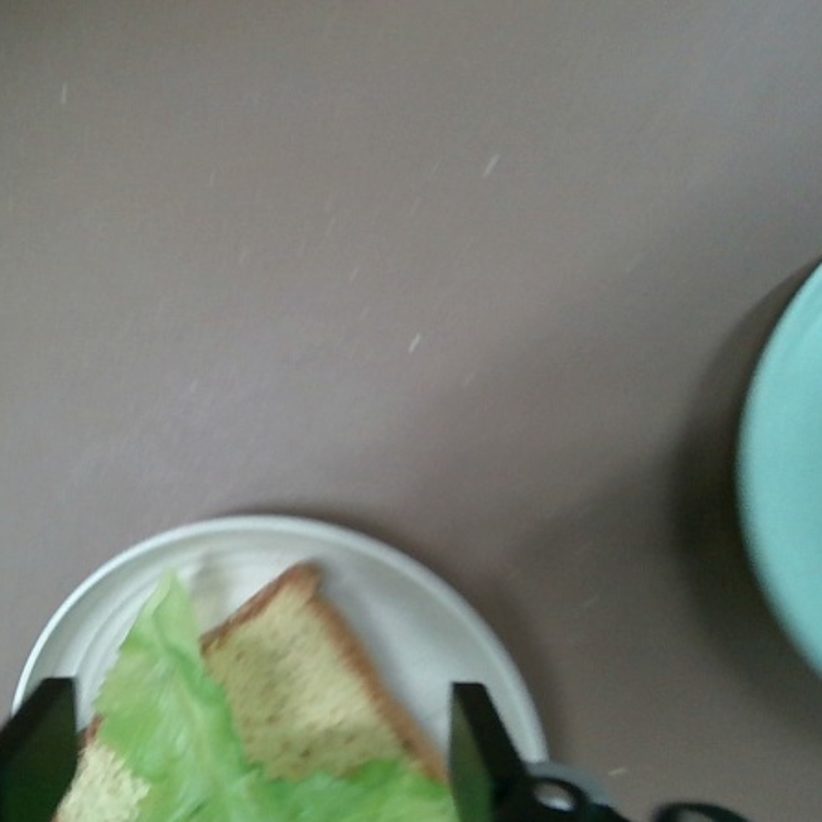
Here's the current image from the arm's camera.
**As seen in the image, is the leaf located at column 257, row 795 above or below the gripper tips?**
below

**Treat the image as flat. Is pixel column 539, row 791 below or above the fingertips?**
below

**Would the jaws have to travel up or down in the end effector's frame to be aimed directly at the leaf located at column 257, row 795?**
down

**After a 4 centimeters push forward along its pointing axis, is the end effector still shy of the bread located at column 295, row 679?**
yes

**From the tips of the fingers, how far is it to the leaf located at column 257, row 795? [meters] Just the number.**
0.094

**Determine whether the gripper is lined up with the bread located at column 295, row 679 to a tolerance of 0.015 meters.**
no

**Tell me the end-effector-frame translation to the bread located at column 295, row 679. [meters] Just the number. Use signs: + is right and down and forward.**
[0.004, 0.034, 0.088]

